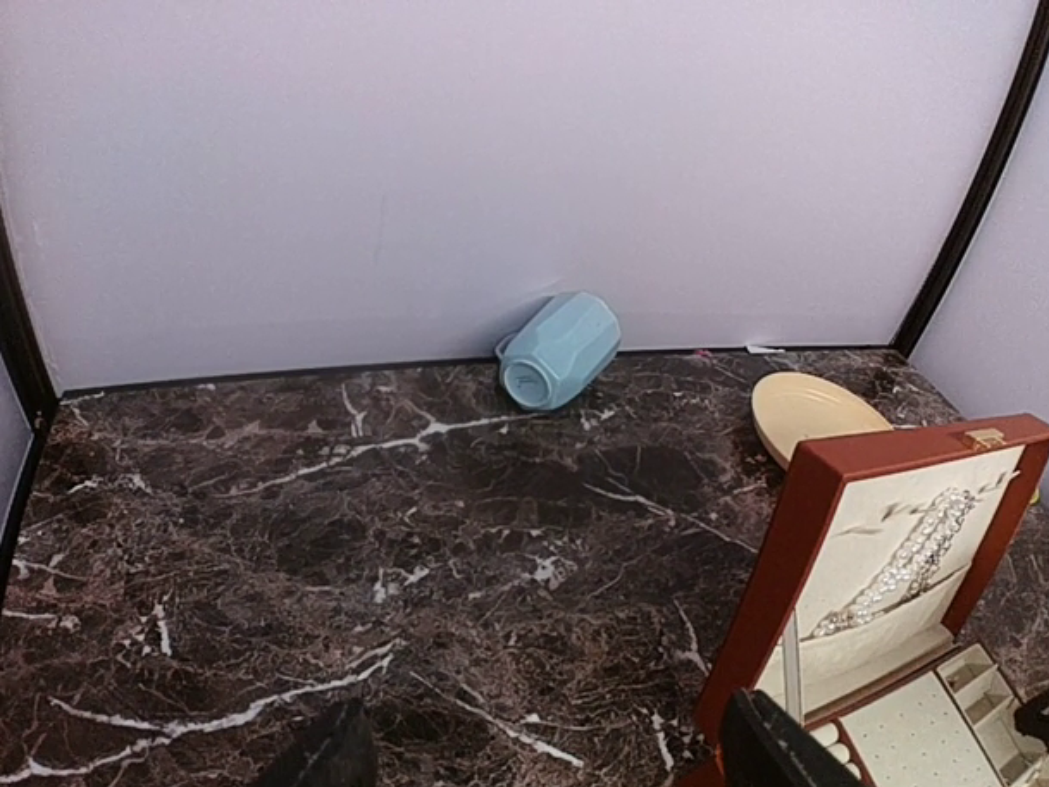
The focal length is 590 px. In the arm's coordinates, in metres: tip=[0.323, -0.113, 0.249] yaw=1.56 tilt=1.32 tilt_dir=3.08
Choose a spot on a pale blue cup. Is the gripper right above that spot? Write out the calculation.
Pale blue cup: at (553, 357)
Spot straight below the gripper: below the picture
Gap right in the picture ≈ 0.045 m
Gap up in the picture ≈ 0.379 m
Picture right, in the arm's axes = (cos(yaw), sin(yaw)) = (cos(1.56), sin(1.56)) = (0.011, 1.000)
Picture up, in the arm's axes = (-sin(yaw), cos(yaw)) = (-1.000, 0.011)
Move = gap right · picture right + gap up · picture up = 0.045 · (0.011, 1.000) + 0.379 · (-1.000, 0.011) = (-0.379, 0.049) m
New position = tip + move = (0.323, -0.113) + (-0.379, 0.049) = (-0.056, -0.064) m
Distance to move = √((-0.379)² + 0.049²) = 0.382 m
Lined up (within 0.02 m)? 0.382 ≥ 0.02, so no
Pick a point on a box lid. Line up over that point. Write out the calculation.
Box lid: at (893, 526)
Spot straight below the gripper: below the picture
Gap right in the picture ≈ 0.193 m
Gap up in the picture ≈ 0.127 m
Picture right, in the arm's axes = (cos(yaw), sin(yaw)) = (cos(1.56), sin(1.56)) = (0.011, 1.000)
Picture up, in the arm's axes = (-sin(yaw), cos(yaw)) = (-1.000, 0.011)
Move = gap right · picture right + gap up · picture up = 0.193 · (0.011, 1.000) + 0.127 · (-1.000, 0.011) = (-0.125, 0.194) m
New position = tip + move = (0.323, -0.113) + (-0.125, 0.194) = (0.198, 0.081) m
Distance to move = √((-0.125)² + 0.194²) = 0.231 m
Lined up already (within 0.02 m)? 0.231 ≥ 0.02, so no
